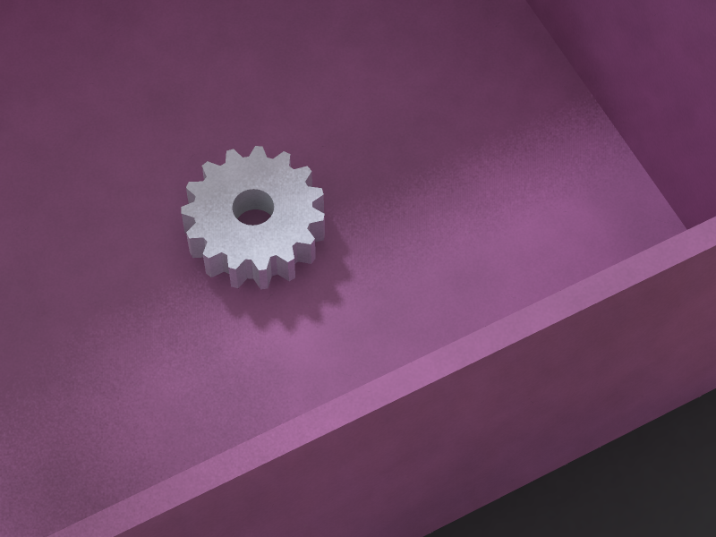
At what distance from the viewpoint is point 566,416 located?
18.59 inches

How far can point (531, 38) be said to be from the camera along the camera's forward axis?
1.920 ft

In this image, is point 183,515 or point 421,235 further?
point 421,235

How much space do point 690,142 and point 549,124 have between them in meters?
0.06

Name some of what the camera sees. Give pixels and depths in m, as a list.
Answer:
- gear [265, 239]: 0.531 m

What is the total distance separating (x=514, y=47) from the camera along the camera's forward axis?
583 mm

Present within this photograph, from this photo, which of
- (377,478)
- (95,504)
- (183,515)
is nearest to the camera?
(183,515)

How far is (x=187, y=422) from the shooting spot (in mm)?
516

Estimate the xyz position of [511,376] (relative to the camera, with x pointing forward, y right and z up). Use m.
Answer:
(0.420, 0.039, -0.028)

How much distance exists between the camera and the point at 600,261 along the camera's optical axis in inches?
21.40

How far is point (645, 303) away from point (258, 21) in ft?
0.72

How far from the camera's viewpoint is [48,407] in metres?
0.52

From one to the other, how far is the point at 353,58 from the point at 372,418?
0.21 m

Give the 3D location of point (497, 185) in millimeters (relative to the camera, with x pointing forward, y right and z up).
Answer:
(557, 47, 28)

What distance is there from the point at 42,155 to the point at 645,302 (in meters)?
0.23

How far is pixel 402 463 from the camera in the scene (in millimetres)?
435

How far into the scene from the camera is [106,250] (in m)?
0.54

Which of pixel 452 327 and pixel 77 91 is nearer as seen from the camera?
pixel 452 327
